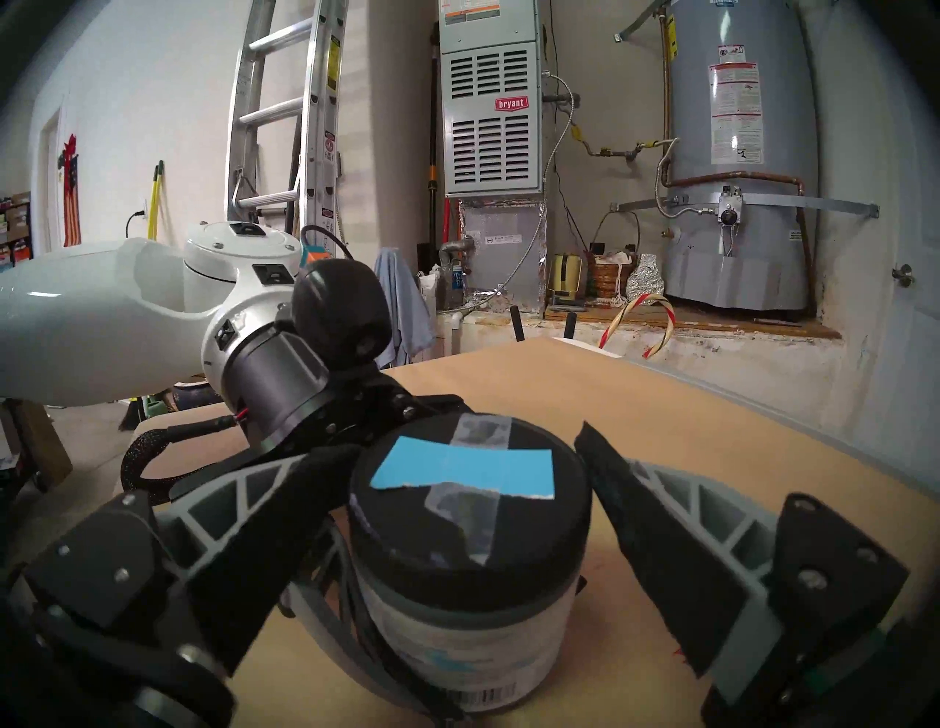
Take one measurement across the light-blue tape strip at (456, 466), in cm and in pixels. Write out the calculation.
True span ~ 4.8 cm
Endpoints: (382, 462), (553, 472)
Span in pixels = sqrt((553 - 382)**2 + (472 - 462)**2) = 171 px
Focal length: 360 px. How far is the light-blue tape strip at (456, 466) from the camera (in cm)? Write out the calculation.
Depth = focal length * true span / span in pixels = 360 * 4.8 / 171 = 10.1 cm
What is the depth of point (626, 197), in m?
1.747
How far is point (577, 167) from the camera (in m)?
1.755
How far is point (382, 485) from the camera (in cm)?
9.3
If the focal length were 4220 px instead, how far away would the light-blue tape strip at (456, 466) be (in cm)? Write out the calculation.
Depth = focal length * true span / span in pixels = 4220 * 4.8 / 171 = 118.5 cm
